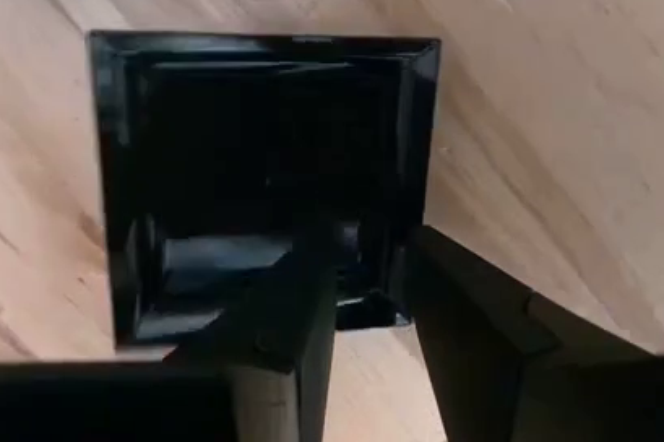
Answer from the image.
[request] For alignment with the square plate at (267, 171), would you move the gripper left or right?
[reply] Left, no doubt.
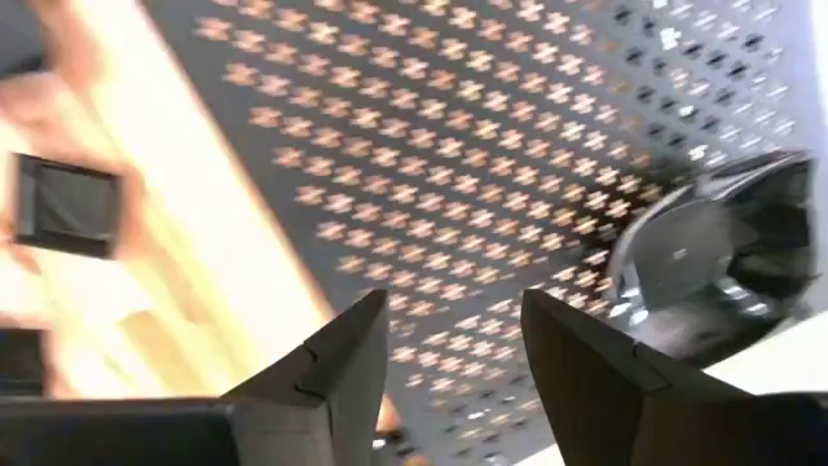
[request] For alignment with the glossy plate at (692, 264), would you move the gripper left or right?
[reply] Right, no doubt.
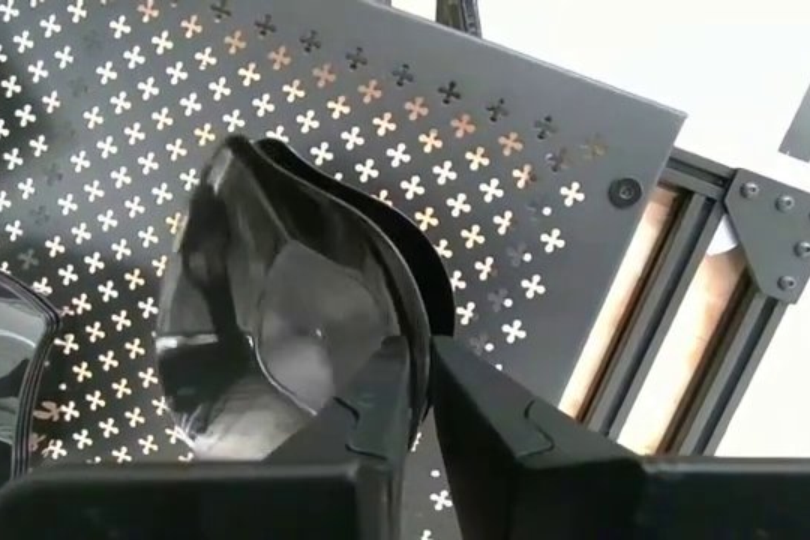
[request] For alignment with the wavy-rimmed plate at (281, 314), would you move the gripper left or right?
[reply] Left, no doubt.
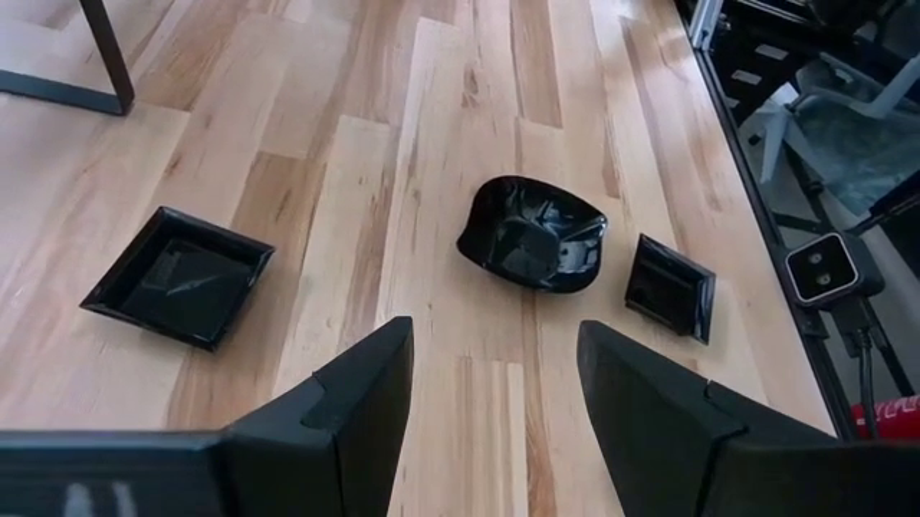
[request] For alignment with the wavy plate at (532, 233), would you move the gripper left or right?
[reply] Right, no doubt.
